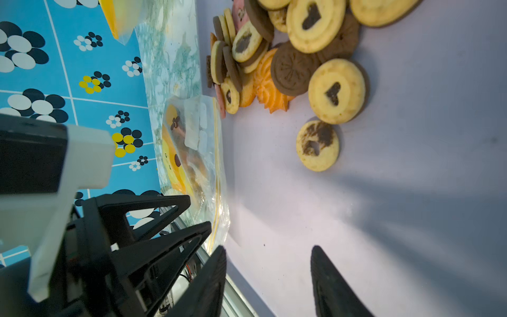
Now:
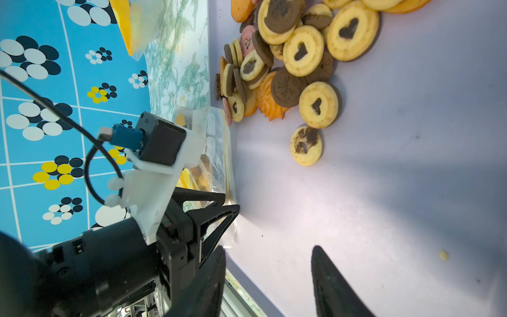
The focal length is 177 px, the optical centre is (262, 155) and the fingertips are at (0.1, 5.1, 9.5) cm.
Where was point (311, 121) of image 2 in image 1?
[325, 115]
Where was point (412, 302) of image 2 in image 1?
out of view
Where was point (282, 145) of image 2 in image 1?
[286, 143]
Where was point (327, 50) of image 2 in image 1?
[351, 11]
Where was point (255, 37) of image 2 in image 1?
[249, 1]
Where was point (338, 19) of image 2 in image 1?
out of view
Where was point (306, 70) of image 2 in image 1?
[319, 44]
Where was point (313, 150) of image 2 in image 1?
[327, 152]
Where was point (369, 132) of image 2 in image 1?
[411, 130]
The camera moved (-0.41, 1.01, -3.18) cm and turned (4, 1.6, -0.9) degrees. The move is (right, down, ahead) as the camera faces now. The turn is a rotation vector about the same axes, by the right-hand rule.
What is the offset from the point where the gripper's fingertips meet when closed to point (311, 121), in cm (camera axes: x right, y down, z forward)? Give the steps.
In image 1: (325, 115)
Lens distortion: small
With the camera's turn undone = (325, 115) rotated by (-4, -1.6, 0.9) degrees = (319, 129)
Disparity in x = 319 - 311 = 8 px, too small to triangulate
Depth by eye: about 13.3 cm
Right of the camera: about 3.7 cm
Down from the camera: about -2.3 cm
Offset = (right, down, depth) - fingertips = (3.7, -2.3, 13.3) - (0.1, 5.1, 9.5) = (3.6, -7.4, 3.8) cm
Would closing now pinch that exact spot? no
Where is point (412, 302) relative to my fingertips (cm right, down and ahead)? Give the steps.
In image 1: out of view, so can't triangulate
Depth by eye: about 10.6 cm
Right of the camera: about 8.9 cm
Down from the camera: about 8.2 cm
Offset = (right, down, depth) - fingertips = (8.9, 8.2, 10.6) - (0.1, 5.1, 9.5) = (8.8, 3.1, 1.1) cm
Would closing now pinch that exact spot? no
